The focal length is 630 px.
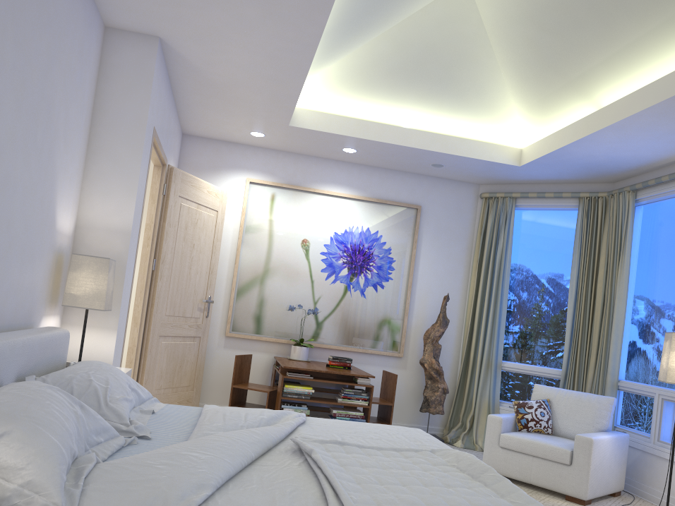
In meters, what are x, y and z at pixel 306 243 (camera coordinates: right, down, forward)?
(-0.29, -0.08, 5.84)

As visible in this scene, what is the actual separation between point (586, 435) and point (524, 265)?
2.08 meters

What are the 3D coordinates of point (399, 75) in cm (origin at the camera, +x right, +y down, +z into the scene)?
(49, -138, 496)

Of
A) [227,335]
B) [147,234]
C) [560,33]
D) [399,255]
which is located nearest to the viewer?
[560,33]

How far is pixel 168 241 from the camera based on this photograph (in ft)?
15.8

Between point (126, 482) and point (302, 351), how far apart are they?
401 cm

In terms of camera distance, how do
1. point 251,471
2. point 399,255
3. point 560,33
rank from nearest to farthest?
1. point 251,471
2. point 560,33
3. point 399,255

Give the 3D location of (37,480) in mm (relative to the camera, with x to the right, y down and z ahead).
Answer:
(-683, 519, 1388)

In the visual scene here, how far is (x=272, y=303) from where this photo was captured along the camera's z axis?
18.8ft

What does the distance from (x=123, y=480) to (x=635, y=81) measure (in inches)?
152

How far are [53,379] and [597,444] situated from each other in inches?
136

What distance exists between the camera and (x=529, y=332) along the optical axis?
579 cm

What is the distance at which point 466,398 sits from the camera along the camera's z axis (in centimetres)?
584

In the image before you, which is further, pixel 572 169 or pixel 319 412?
pixel 319 412

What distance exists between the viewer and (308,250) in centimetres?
584

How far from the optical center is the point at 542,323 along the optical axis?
574 cm

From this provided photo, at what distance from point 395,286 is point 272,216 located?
4.38 ft

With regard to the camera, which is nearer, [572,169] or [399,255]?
[572,169]

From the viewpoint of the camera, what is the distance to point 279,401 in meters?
4.79

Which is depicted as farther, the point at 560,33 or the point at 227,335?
the point at 227,335

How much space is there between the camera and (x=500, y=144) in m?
5.53

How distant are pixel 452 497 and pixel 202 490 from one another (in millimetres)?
737

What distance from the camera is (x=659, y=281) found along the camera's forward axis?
4.87 meters
